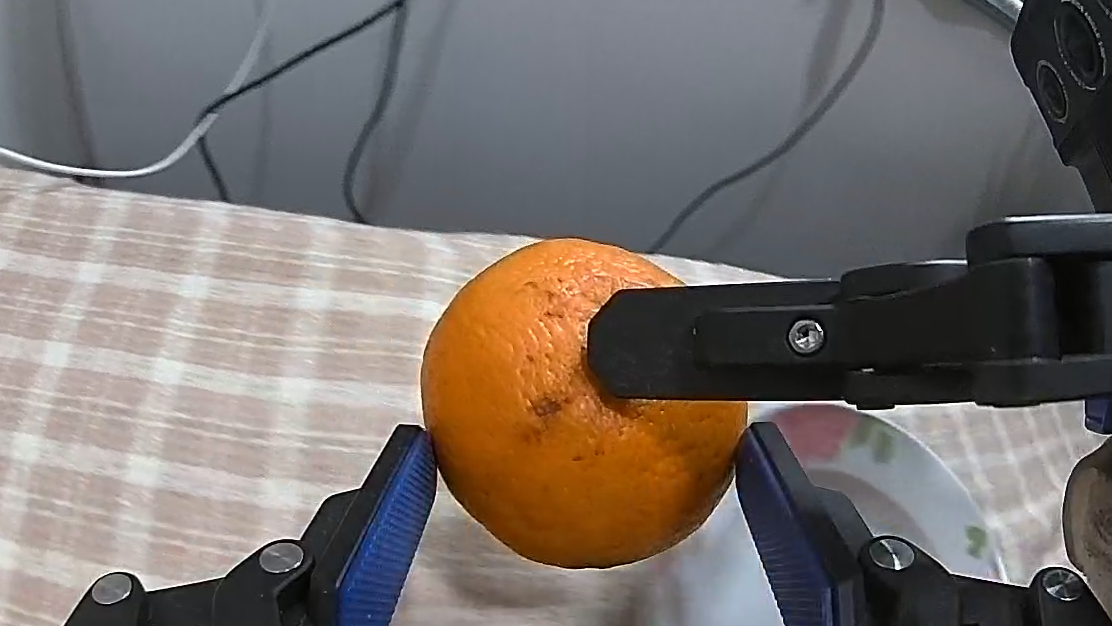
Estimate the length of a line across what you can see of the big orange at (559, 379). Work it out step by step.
Physical size ≈ 6.7 cm
Edge pixels: (497, 262), (653, 553)
Size in the image = sqrt((653 - 497)^2 + (553 - 262)^2) = 330 px
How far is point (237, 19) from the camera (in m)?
0.31
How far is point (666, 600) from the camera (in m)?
0.16
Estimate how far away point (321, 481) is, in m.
0.18
